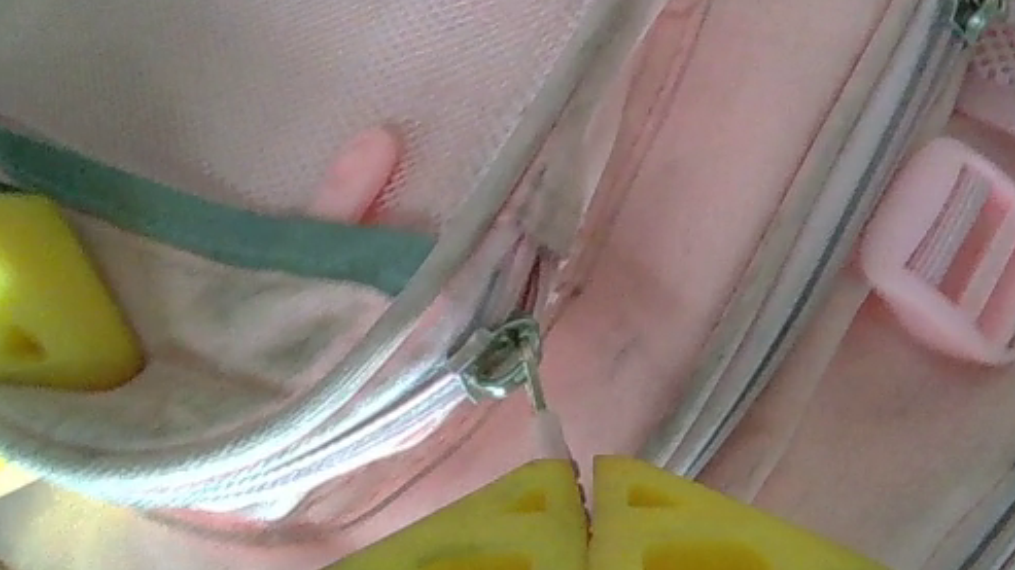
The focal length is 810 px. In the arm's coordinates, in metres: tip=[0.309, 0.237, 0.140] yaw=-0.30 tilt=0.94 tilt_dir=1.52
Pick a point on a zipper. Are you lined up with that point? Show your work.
Zipper: pixel (503, 361)
Going straight down, the gripper lands at: (609, 507)
Gap right in the image ≈ -0.015 m
Gap up in the image ≈ 0.021 m
Image right, in the arm's axes = (cos(yaw), sin(yaw)) = (cos(-0.30), sin(-0.30)) = (0.955, -0.296)
Image up, in the arm's axes = (-sin(yaw), cos(yaw)) = (0.296, 0.955)
Move = gap right × image right + gap up × image up = -0.015 × (0.955, -0.296) + 0.021 × (0.296, 0.955) = (-0.008, 0.024) m
New position = tip + move = (0.309, 0.237) + (-0.008, 0.024) = (0.301, 0.261) m
Length of the move = √((-0.008)² + 0.024²) = 0.025 m
Lined up (within 0.02 m)? 0.025 ≥ 0.02, so no
